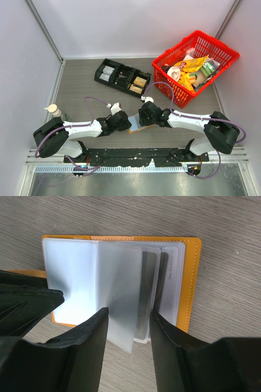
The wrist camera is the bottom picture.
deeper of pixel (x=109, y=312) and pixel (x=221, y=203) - pixel (x=109, y=312)
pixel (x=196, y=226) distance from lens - 0.133 m
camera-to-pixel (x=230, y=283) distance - 0.139 m
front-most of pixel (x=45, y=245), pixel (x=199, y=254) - pixel (x=199, y=254)
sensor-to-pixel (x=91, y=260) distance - 0.155 m
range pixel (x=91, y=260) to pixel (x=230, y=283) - 0.129 m
